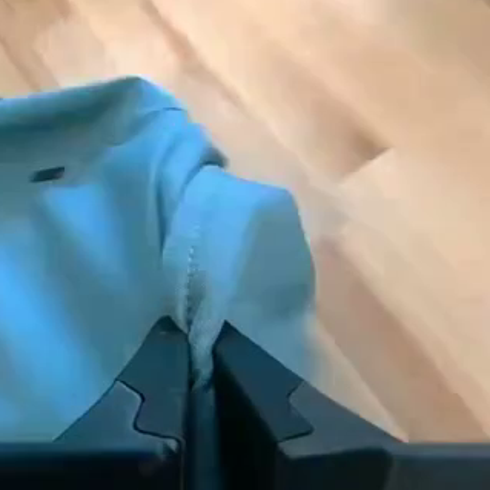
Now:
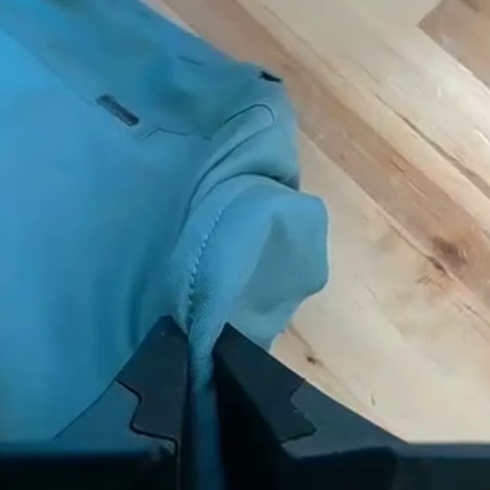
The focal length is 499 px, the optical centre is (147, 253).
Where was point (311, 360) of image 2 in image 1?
out of view
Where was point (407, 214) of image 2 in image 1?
out of view
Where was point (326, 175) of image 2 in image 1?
out of view
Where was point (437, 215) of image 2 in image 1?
out of view
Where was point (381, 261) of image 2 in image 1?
out of view
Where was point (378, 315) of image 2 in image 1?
out of view
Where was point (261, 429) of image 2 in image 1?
on the gripper
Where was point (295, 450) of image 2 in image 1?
on the gripper
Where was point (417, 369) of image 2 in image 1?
out of view
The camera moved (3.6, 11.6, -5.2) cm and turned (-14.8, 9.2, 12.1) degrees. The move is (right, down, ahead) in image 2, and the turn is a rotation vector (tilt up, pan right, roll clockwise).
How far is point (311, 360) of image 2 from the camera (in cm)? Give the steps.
Match in image 1: out of view, so can't triangulate
Depth ≈ 29.7 cm
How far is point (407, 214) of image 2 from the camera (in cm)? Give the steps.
Match in image 1: out of view, so can't triangulate
Depth ≈ 28.6 cm
